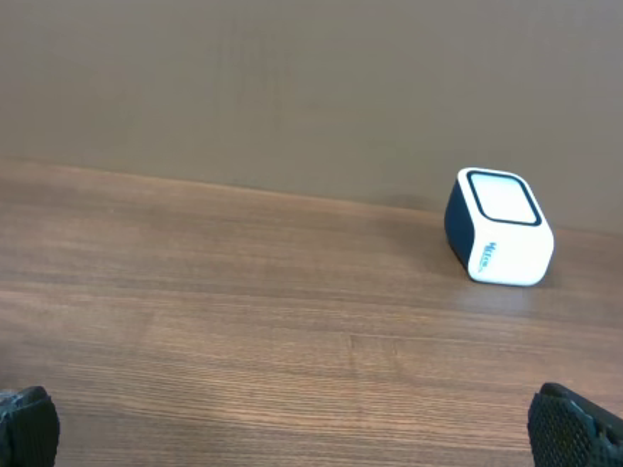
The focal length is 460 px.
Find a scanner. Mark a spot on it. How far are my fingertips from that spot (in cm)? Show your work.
Where the fingertips would meet: at (291, 411), depth ≈ 9.5 cm
Scanner: at (498, 224), depth ≈ 47.4 cm
Ahead = object depth − fingertip depth = 47.4 − 9.5 = 37.9 cm
Right of the fingertips ≈ 21.0 cm
Down from the fingertips ≈ -5.8 cm
Distance = √(ahead² + right² + down²) = √(37.9² + 21.0² + (-5.8)²) = 43.7 cm
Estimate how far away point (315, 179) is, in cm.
61.3
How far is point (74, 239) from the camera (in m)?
0.45
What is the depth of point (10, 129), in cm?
56.7
